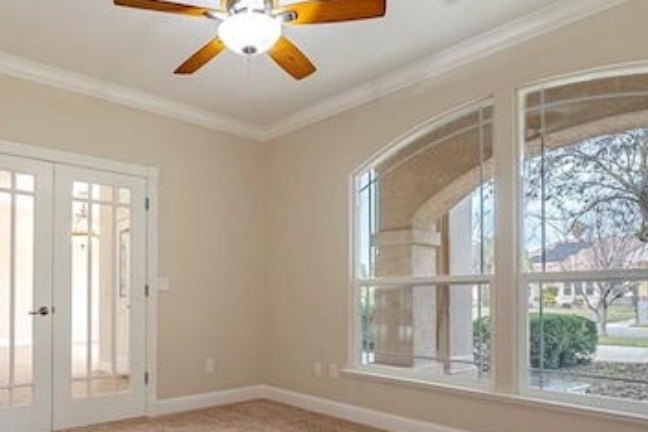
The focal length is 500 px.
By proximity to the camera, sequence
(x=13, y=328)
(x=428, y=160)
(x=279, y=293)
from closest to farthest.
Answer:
(x=13, y=328), (x=428, y=160), (x=279, y=293)

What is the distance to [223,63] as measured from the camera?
3.85 meters

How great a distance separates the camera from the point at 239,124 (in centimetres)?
509

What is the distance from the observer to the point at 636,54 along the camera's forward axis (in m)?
3.21

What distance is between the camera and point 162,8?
2489 millimetres

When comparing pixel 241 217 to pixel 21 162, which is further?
pixel 241 217

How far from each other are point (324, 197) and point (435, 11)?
5.94ft

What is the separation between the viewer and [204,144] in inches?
190

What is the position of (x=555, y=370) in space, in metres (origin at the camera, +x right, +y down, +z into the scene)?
(1.42, 0.98, 3.30)

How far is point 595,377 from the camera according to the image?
318 cm

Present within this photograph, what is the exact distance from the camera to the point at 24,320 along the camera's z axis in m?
3.37

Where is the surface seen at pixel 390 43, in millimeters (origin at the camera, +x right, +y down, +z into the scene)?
(411, -1151, 3745)

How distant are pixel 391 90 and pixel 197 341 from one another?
8.94ft

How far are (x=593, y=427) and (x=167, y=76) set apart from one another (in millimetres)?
3732

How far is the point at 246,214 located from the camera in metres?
5.09

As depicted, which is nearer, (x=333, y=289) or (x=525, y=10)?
(x=525, y=10)

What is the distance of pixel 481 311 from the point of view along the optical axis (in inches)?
145

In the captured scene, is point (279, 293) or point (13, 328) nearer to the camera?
point (13, 328)

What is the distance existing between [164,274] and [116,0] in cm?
247

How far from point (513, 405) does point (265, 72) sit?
2939 millimetres

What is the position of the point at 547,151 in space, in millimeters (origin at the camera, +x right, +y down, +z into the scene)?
(1380, -377, 3535)

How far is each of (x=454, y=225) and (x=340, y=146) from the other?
130 centimetres

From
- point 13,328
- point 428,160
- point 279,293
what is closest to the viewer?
point 13,328
